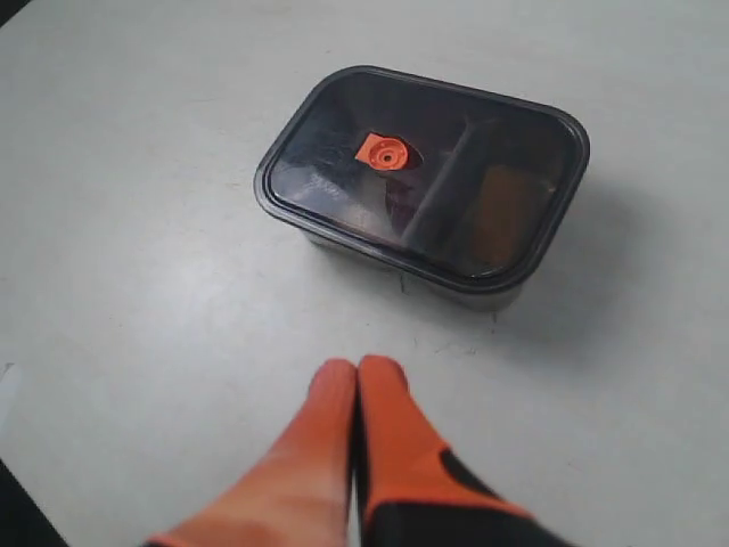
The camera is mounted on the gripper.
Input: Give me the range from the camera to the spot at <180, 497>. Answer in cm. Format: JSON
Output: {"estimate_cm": 38.8}
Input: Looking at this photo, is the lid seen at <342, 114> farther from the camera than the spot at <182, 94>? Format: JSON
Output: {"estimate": false}
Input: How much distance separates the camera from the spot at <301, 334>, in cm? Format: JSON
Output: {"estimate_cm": 42.7}
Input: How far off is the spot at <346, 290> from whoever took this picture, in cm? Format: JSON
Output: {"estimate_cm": 43.6}
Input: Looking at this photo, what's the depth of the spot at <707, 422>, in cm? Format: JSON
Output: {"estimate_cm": 33.1}
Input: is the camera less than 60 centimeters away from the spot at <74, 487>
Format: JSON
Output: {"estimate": true}
